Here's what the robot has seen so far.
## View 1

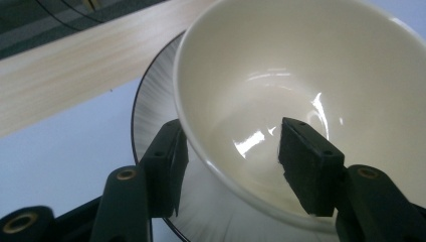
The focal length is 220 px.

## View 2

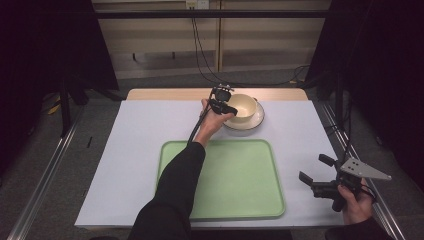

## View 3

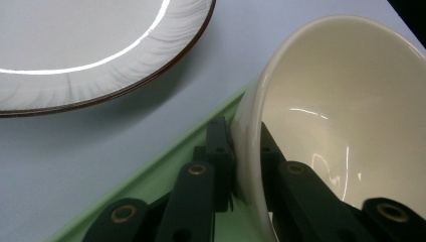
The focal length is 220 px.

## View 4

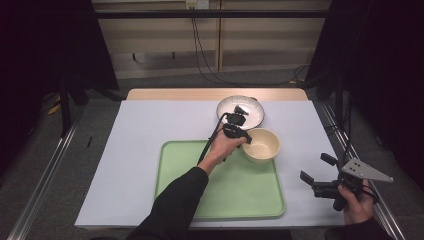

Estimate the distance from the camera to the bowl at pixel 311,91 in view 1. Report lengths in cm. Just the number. 13.6
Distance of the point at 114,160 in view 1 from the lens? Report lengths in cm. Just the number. 14.4
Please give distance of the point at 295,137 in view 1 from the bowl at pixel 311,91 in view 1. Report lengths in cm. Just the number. 6.8
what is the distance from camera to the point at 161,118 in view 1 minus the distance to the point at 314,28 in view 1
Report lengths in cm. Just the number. 3.2
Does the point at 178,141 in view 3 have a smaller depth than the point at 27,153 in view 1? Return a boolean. true
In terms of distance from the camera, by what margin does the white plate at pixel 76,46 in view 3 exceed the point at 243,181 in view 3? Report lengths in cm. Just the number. 3.6
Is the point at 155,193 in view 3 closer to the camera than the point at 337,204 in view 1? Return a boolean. false
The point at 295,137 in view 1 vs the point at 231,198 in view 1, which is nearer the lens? point at 295,137 in view 1
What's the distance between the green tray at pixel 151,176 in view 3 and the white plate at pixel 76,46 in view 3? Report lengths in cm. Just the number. 7.6
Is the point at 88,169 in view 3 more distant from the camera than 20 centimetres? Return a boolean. false
